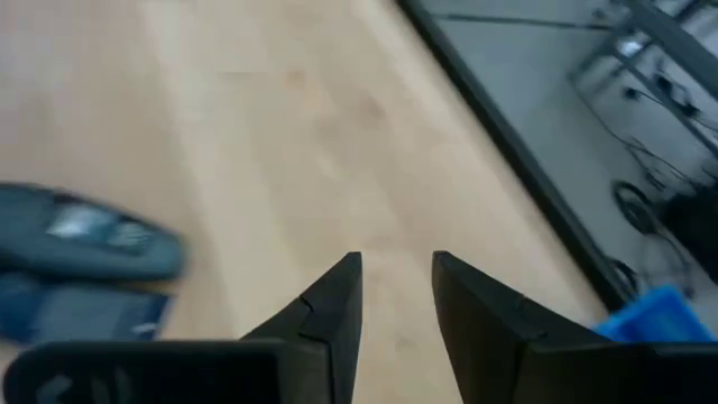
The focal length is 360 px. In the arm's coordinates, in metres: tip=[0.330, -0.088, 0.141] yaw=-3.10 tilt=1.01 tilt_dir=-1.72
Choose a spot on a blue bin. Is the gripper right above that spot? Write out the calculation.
Blue bin: pixel (659, 319)
Going straight down, the gripper lands at: (309, 366)
Offset right in the picture ≈ 0.258 m
Offset up in the picture ≈ 0.042 m
Picture right, in the arm's axes = (cos(yaw), sin(yaw)) = (cos(-3.10), sin(-3.10)) = (-0.999, -0.042)
Picture up, in the arm's axes = (-sin(yaw), cos(yaw)) = (0.042, -0.999)
Move = offset right × picture right + offset up × picture up = 0.258 × (-0.999, -0.042) + 0.042 × (0.042, -0.999) = (-0.256, -0.053) m
Goal = tip + move = (0.330, -0.088) + (-0.256, -0.053) = (0.074, -0.141) m
Distance to move = √((-0.256)² + (-0.053)²) = 0.261 m
Lined up (within 0.02 m)? 0.261 ≥ 0.02, so no
